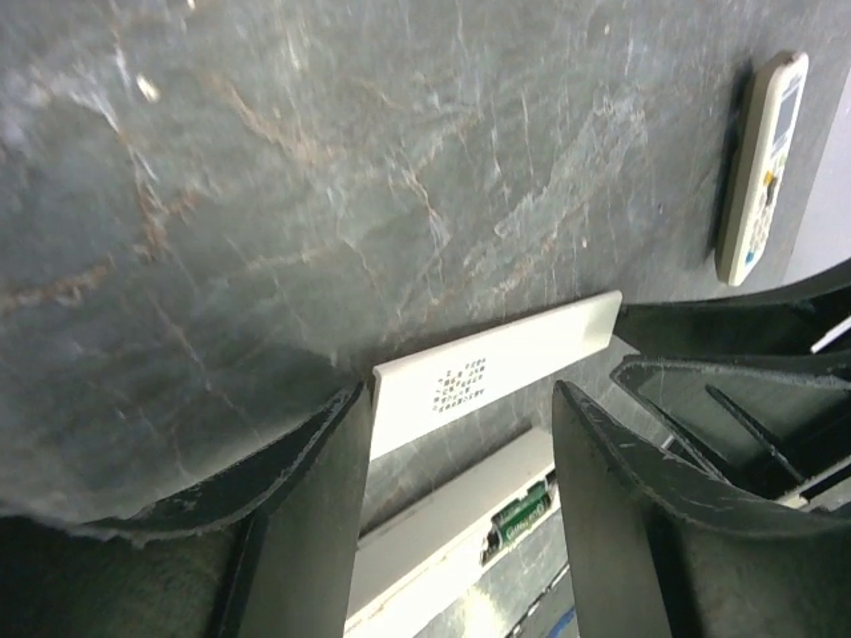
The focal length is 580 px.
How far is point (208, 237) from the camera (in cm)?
10.7
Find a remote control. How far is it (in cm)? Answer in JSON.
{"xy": [777, 83], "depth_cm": 28.4}
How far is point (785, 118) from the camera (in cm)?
30.9
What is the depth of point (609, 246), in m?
0.244
